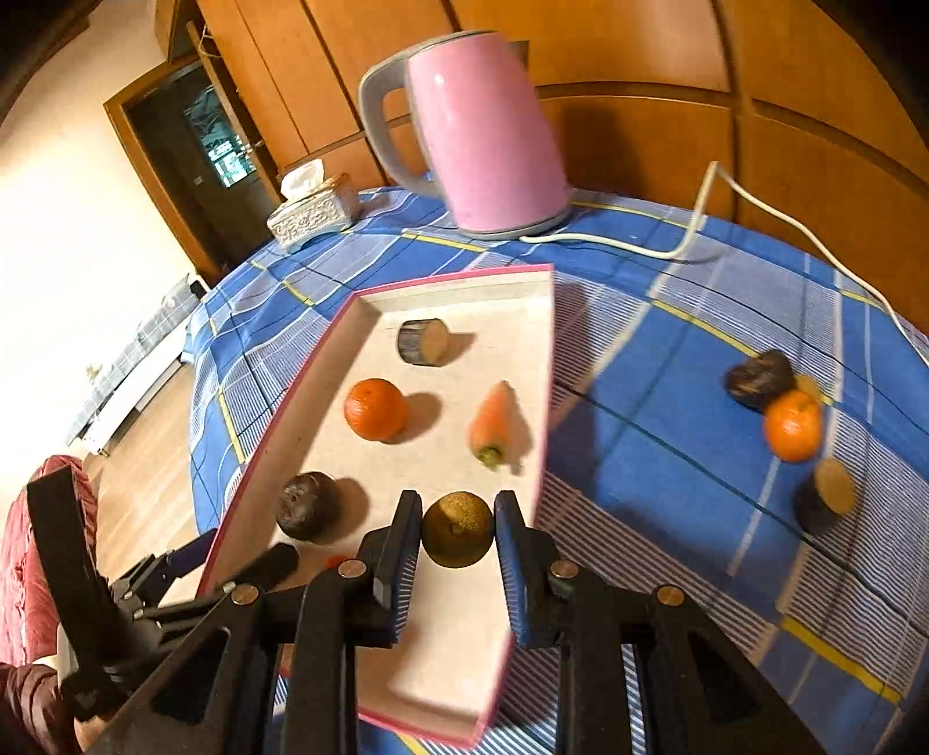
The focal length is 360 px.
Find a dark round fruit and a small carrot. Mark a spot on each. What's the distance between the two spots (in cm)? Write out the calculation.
Dark round fruit: pixel (307, 505), depth ≈ 18.2 cm
Small carrot: pixel (493, 424), depth ≈ 18.9 cm
Gap in the image plane ≈ 11.3 cm
Depth gap = 18.9 - 18.2 = 0.7 cm
Total distance = √(gap in the image plane² + depth gap²) = √(11.3² + 0.7²) = 11.3 cm
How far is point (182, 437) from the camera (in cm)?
138.3
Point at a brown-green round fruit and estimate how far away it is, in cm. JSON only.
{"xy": [458, 537], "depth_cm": 10.4}
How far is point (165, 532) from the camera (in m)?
1.013
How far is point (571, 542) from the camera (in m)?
0.158
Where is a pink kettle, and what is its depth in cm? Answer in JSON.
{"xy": [482, 133], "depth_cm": 27.1}
